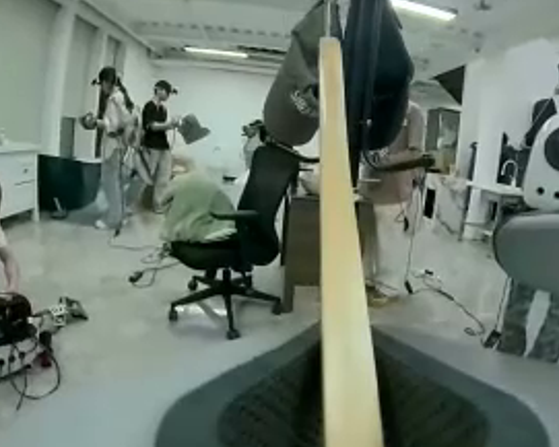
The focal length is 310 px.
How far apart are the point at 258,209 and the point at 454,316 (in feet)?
4.98

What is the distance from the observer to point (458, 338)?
5.541 ft

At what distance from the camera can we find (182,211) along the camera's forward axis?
71.83 inches

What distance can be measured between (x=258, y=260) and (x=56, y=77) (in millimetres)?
3886

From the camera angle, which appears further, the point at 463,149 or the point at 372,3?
the point at 463,149

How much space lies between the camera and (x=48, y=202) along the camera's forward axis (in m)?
3.33

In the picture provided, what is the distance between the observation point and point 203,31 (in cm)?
457.7

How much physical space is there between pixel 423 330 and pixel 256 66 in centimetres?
472.7

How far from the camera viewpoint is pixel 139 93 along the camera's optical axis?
514.6 cm

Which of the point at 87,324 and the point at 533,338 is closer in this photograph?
the point at 533,338

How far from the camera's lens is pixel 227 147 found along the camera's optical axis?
201.43 inches

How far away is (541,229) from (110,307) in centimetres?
220.2

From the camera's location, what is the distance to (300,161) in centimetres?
177.6

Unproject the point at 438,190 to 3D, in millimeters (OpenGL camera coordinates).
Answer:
(2172, 418, -3905)

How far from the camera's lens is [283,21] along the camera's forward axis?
4.05m

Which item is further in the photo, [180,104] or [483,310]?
[180,104]

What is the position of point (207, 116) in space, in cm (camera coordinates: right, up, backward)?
(-124.3, 175.5, -503.6)

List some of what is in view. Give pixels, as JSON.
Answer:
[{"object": "hanger", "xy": [337, 268]}]
